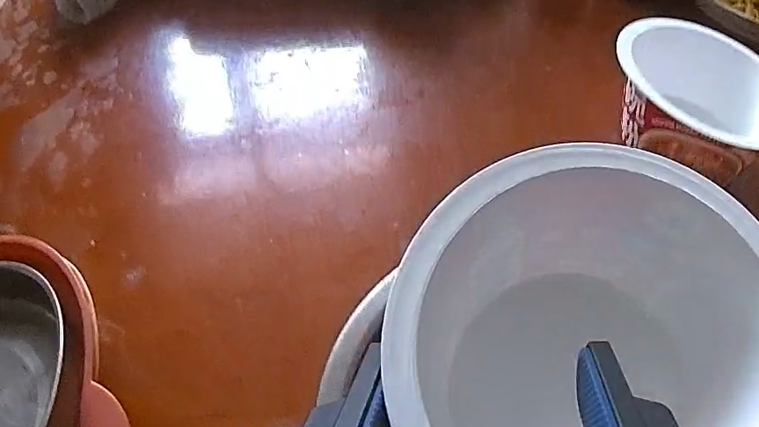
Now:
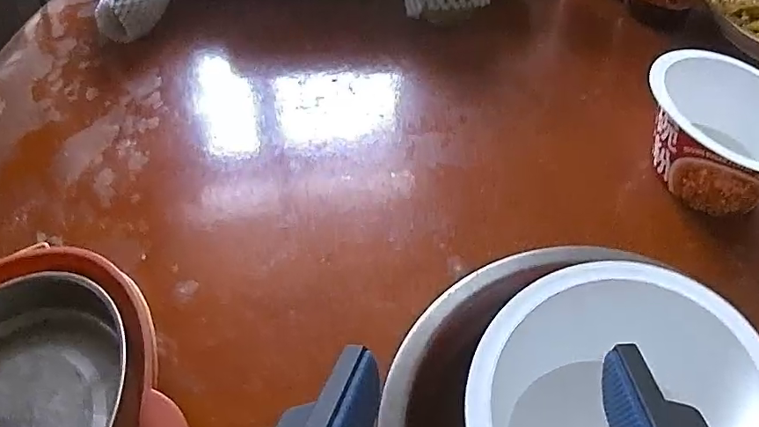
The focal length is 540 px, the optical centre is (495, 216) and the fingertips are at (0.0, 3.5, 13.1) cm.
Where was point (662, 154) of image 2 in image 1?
[630, 127]
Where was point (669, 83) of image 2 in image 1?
[637, 53]
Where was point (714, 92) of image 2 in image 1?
[686, 63]
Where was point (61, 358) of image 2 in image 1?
[9, 351]
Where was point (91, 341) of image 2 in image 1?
[38, 332]
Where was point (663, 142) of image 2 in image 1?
[631, 114]
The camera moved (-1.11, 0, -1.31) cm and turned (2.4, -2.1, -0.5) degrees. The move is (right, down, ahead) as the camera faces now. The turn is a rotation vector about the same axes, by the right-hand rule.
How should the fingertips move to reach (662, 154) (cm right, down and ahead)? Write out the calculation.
Match in image 1: (630, 127)
Lens distortion: too large to triangulate
Depth by eye ~ 29.0 cm
Right of the camera ~ 9.3 cm
Down from the camera ~ -3.4 cm
Offset = (right, down, depth) - fingertips = (9.3, -3.4, 29.0) - (0.0, 3.5, 13.1) = (9.3, -6.9, 15.9) cm
Between the fingers? no
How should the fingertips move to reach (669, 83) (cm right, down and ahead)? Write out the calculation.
Match in image 1: (637, 53)
Lens distortion: too large to triangulate
Depth by eye ~ 29.5 cm
Right of the camera ~ 10.1 cm
Down from the camera ~ -7.7 cm
Offset = (right, down, depth) - fingertips = (10.1, -7.7, 29.5) - (0.0, 3.5, 13.1) = (10.1, -11.2, 16.4) cm
Between the fingers? no
